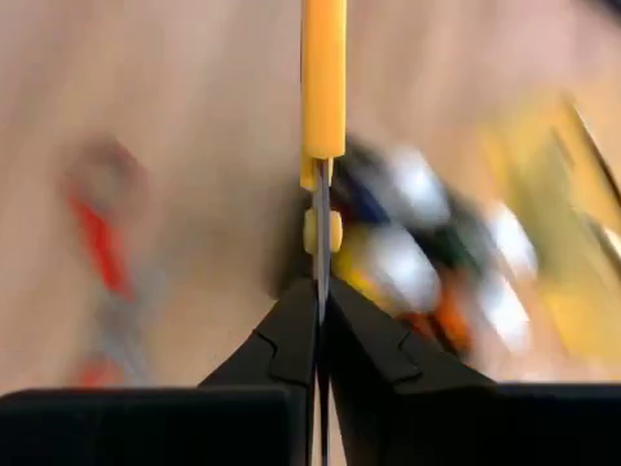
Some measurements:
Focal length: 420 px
Is pixel <105, 135> further away from the camera than pixel <497, 175>? Reply YES or NO.
Answer:
NO.
What's the distance from my viewpoint to pixel <82, 101>? In meters, please. Digits only.
Answer:
0.242
I'd like the distance from the camera to pixel <502, 51>. In meters, please. Digits only.
Answer:
0.421
